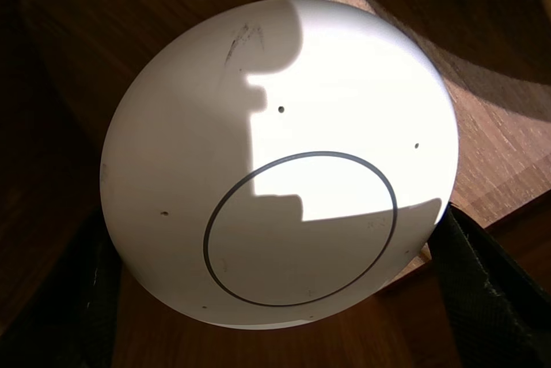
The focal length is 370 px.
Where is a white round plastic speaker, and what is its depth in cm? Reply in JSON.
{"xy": [280, 151], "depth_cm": 7.2}
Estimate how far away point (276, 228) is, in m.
0.082
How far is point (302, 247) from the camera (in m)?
0.085
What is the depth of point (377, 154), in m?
0.076
